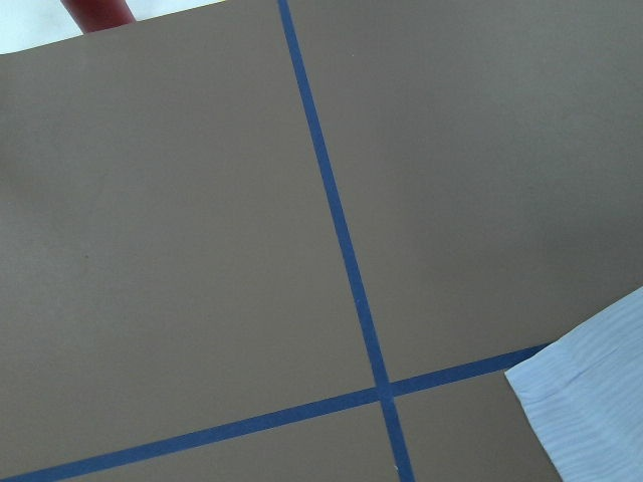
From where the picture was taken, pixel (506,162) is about 0.39 metres away.
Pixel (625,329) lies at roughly 0.34 metres from the camera.
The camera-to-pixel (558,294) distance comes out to 0.35 metres.
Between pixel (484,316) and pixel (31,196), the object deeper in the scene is pixel (31,196).
